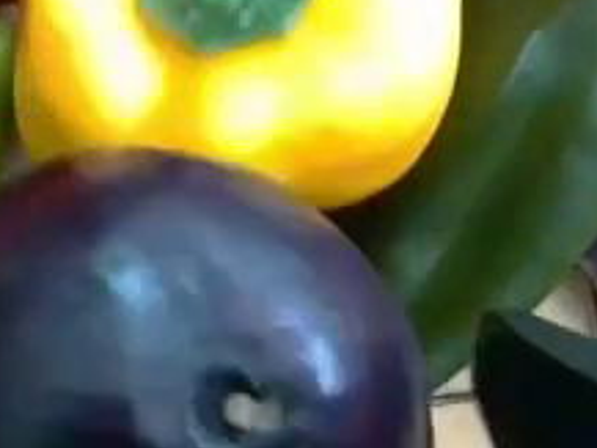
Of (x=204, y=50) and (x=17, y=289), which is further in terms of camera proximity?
(x=204, y=50)

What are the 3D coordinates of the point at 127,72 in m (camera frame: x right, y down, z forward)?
(-0.024, -0.021, 0.123)

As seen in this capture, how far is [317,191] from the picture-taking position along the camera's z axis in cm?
13.1

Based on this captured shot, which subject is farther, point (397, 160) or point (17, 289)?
point (397, 160)

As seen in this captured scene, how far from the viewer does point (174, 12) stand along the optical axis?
0.123 metres

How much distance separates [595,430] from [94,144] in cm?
7.1

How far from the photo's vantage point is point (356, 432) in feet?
0.280

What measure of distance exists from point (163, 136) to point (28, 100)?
24mm

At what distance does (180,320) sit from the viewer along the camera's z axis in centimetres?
8.0

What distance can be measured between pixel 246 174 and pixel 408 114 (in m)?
0.036

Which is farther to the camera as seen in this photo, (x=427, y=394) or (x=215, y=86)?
(x=215, y=86)

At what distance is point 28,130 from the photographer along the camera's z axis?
0.138 m

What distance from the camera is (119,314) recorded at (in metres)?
0.079

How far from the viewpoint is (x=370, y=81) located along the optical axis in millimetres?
124

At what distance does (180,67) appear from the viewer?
0.125 metres

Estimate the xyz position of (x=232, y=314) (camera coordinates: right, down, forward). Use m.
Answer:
(-0.006, 0.008, 0.082)

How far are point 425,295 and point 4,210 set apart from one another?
0.243 ft

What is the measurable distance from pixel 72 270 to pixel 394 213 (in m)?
0.069

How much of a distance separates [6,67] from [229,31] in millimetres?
45

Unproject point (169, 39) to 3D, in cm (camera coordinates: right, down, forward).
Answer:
(-1.8, -2.6, 12.5)

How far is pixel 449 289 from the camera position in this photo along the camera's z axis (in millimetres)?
143
